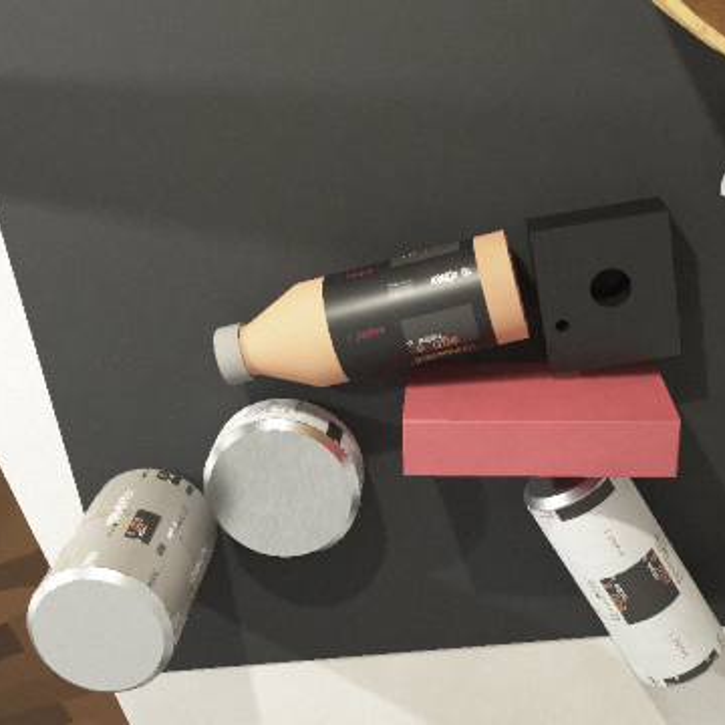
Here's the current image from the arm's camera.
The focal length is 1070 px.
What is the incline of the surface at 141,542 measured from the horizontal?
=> 90°
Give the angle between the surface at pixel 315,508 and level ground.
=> 0°
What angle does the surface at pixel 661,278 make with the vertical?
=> 90°
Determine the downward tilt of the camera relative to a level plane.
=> 68°
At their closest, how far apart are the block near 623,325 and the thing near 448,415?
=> 0.4 cm
